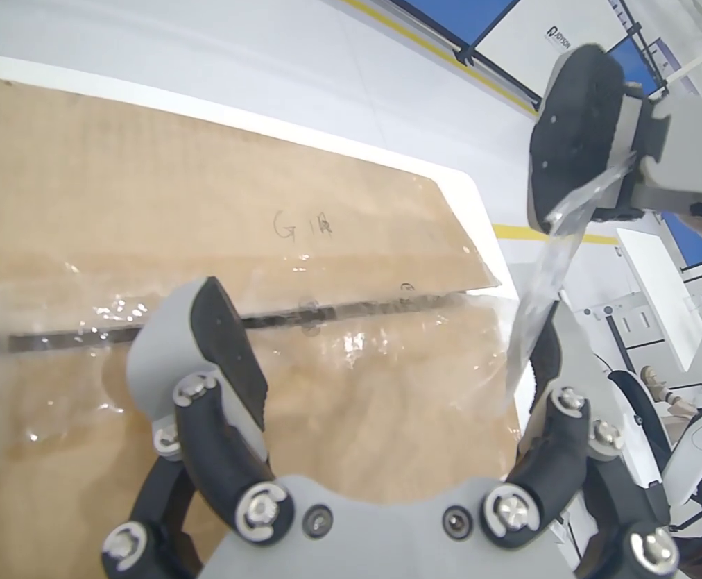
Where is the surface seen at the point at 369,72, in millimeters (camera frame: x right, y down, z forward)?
(98, -1208, 1810)

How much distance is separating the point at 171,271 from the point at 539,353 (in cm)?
14.1

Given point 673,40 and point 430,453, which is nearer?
point 430,453

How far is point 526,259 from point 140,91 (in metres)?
2.168

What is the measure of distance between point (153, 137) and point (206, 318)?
0.117 m

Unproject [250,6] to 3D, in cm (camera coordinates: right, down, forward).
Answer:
(-45.6, -126.5, 146.6)

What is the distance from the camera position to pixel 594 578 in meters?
0.057

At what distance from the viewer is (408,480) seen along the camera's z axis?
0.171 m

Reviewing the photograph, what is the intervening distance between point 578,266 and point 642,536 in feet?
9.743

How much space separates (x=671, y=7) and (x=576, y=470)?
6.354m

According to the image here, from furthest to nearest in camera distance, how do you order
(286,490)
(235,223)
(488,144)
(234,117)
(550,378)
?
1. (488,144)
2. (234,117)
3. (235,223)
4. (550,378)
5. (286,490)

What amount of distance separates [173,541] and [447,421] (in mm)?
157

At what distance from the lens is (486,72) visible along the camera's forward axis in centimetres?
283.0

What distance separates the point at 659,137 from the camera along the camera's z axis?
0.115 meters

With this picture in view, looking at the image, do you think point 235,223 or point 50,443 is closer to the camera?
point 50,443

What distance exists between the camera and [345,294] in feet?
0.582

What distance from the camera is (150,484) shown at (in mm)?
83

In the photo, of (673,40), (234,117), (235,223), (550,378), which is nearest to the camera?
(550,378)

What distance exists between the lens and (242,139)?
7.62 inches

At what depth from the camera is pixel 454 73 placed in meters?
2.440

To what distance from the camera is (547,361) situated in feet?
0.305

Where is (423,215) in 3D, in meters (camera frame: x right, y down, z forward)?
(0.055, -0.056, 0.246)

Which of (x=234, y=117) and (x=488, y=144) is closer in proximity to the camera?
(x=234, y=117)
